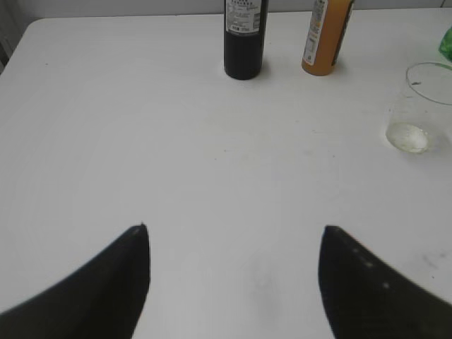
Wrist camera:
is the bottle seen at (330, 18) on the gripper's right side
Options: Yes | No
Yes
What depth would a depth sensor at the camera report for the bottle seen at (330, 18)?
Options: 459 mm | 798 mm
459 mm
